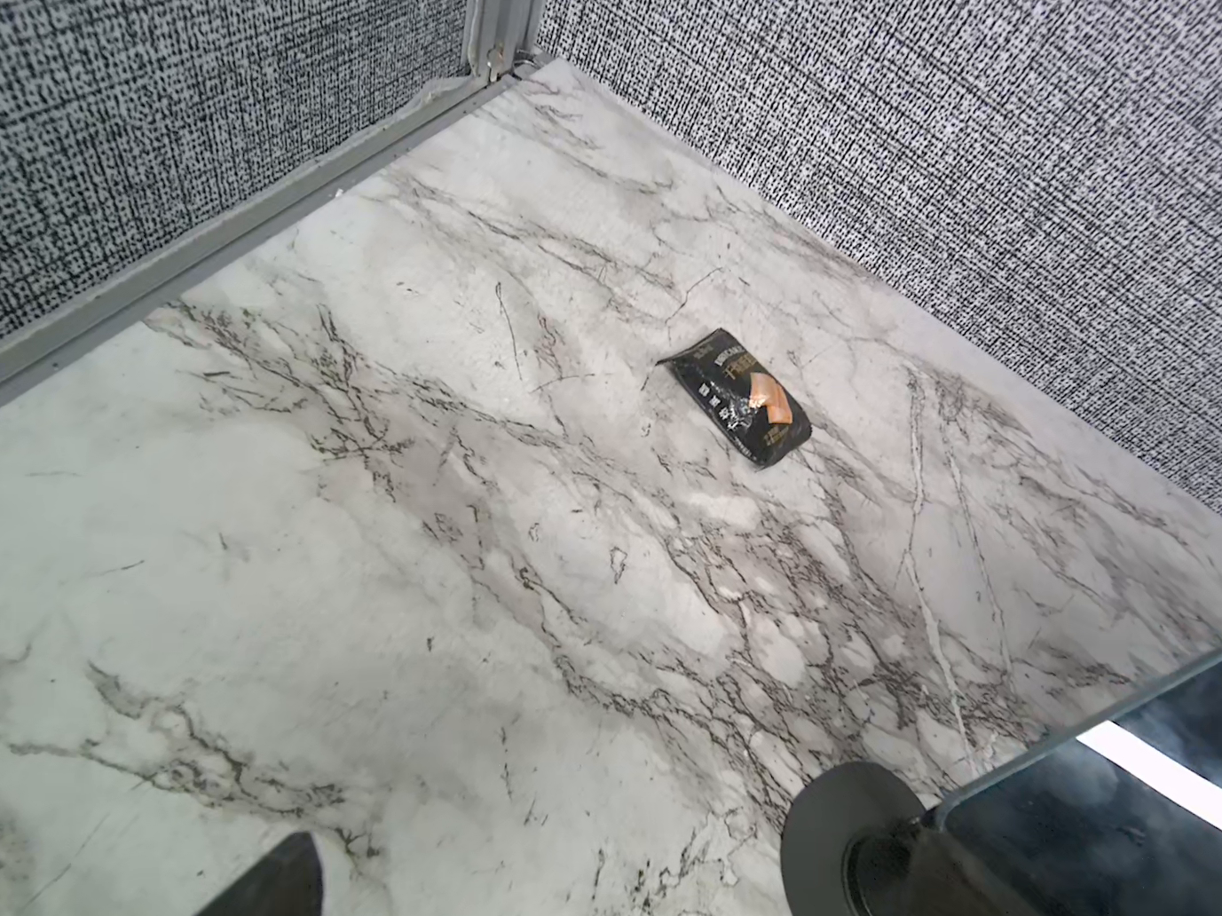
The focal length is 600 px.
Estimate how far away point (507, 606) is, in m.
0.227
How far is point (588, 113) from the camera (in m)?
0.413
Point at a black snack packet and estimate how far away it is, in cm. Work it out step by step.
Location: (714, 369)
Edge pixels: (694, 344), (790, 450)
Apparent size = sqrt((790 - 694)^2 + (450 - 344)^2) = 143 px
Actual size ≈ 7.1 cm
Distance from the camera = focal length * actual size / apparent size = 600 * 7.1 / 143 = 29.8 cm
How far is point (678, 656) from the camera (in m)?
0.242
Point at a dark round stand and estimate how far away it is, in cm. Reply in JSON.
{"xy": [850, 828], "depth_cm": 23.2}
